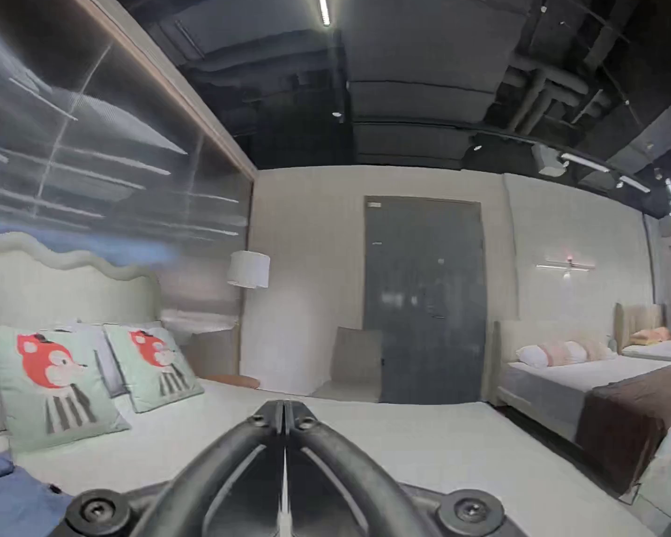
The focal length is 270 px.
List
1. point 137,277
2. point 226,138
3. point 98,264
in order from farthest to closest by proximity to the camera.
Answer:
point 226,138 → point 137,277 → point 98,264

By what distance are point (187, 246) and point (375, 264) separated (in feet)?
6.38

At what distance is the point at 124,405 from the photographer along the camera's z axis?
0.72 m

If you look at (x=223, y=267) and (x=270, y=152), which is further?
(x=270, y=152)

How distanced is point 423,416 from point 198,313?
187.5 cm

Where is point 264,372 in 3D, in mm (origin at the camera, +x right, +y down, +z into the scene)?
(-770, 1166, 2758)

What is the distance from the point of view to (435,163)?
3.04m

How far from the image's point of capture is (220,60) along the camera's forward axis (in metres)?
2.15

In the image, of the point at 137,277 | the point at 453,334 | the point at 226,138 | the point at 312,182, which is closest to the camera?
the point at 137,277

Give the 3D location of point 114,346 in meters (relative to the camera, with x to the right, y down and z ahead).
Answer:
(-0.888, 0.312, 0.789)

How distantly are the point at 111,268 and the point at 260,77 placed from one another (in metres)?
2.71

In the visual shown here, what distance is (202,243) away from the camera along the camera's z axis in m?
2.12

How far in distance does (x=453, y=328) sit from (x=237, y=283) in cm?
231.8

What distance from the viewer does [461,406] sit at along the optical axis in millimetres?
1143

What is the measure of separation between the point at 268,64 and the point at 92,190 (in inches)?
93.45

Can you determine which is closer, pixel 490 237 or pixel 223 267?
pixel 223 267

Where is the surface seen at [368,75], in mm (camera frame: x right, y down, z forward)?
(328, -1563, 1814)

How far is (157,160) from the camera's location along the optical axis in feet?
4.88

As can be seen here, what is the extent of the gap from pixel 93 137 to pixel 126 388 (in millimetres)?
1315

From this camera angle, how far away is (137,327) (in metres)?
0.96

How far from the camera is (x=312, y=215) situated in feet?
10.22

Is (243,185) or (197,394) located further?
(243,185)

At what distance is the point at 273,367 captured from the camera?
2767 mm
